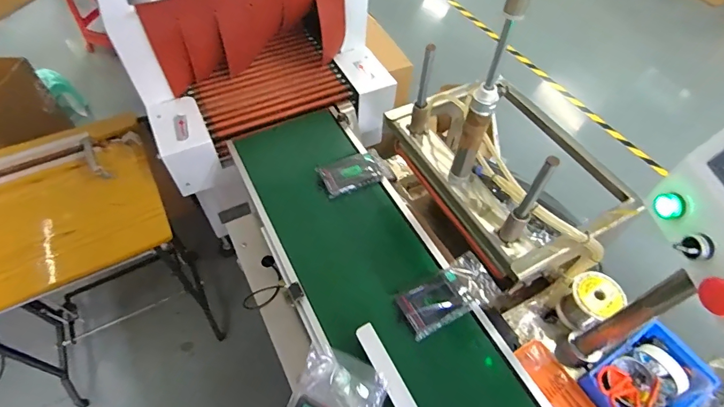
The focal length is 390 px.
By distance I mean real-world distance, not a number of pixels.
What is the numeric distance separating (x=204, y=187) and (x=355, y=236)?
458 mm

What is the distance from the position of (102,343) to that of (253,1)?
129.5cm

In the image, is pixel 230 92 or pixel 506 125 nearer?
pixel 230 92

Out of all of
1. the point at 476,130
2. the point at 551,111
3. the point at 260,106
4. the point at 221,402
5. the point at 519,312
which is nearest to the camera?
the point at 476,130

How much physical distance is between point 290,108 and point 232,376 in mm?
1180

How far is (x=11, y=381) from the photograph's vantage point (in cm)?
138.1

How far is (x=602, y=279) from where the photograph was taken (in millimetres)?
767

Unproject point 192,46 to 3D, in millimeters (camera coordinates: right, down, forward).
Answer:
(-411, -382, 959)

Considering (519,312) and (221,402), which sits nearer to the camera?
(519,312)

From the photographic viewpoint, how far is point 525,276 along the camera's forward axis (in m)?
0.58

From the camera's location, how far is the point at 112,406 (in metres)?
1.46

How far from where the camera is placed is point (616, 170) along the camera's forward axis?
202.0 centimetres

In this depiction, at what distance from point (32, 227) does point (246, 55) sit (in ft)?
2.16

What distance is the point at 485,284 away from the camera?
76.1 centimetres

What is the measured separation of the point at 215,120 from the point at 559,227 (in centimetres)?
83.1

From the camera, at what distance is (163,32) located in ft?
2.94

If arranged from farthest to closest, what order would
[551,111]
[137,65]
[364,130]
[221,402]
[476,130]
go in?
[551,111] > [221,402] > [364,130] > [137,65] > [476,130]

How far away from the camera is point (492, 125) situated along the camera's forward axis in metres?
1.66

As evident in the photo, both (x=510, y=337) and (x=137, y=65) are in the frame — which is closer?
(x=510, y=337)

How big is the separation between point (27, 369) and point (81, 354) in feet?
0.88

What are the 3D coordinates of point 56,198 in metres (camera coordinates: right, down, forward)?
(-0.734, -0.011, 0.950)

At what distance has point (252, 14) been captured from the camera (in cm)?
96.4

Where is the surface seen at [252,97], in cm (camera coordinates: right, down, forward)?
(-30.5, -29.5, 109.7)
